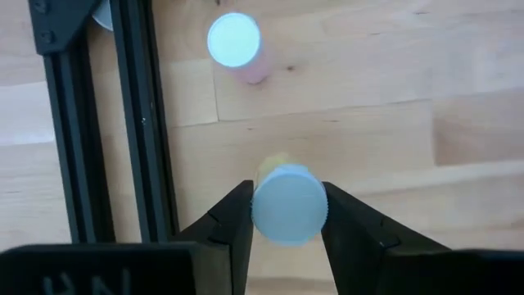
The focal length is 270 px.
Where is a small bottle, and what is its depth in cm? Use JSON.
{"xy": [287, 203], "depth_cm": 8.9}
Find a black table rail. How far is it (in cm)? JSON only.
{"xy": [147, 123], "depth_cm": 17.8}
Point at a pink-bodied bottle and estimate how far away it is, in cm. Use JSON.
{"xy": [235, 43], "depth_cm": 12.3}
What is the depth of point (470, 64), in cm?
17.0
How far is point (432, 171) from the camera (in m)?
0.178
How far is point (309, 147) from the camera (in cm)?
18.5
